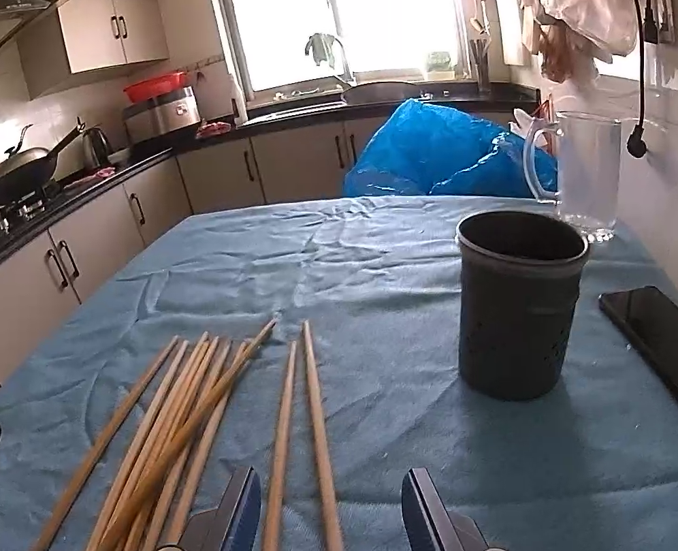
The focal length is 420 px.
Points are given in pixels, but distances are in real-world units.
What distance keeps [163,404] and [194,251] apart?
317 millimetres

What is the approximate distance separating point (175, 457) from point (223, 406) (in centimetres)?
5.2

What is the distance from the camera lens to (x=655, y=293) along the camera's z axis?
31.4 centimetres

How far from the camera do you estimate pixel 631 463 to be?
0.181 metres

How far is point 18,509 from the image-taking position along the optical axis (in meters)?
0.200

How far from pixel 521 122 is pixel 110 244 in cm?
136.2

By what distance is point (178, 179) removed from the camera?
168.0 centimetres

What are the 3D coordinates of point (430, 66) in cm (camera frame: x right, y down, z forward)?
(43.6, -104.0, 182.9)

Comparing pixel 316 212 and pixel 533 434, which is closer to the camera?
pixel 533 434

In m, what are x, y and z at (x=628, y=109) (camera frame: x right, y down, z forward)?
(0.529, -0.347, 0.603)

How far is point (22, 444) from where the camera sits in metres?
0.261

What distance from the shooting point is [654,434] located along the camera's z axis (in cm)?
19.4

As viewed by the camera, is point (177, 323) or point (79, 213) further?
point (79, 213)

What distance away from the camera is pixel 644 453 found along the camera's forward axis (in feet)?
0.605

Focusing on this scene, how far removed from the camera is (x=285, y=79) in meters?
2.056

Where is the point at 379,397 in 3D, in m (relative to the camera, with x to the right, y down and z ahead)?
(0.027, 0.079, 0.265)

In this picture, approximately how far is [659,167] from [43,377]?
888 mm

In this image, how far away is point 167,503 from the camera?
0.201 metres

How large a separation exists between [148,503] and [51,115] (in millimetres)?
2029

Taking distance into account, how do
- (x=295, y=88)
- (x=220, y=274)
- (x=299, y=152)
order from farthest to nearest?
(x=295, y=88) → (x=299, y=152) → (x=220, y=274)

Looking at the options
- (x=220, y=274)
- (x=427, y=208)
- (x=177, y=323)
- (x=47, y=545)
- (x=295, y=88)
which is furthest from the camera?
(x=295, y=88)

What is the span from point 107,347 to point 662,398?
0.488 m

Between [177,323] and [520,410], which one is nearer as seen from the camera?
[520,410]
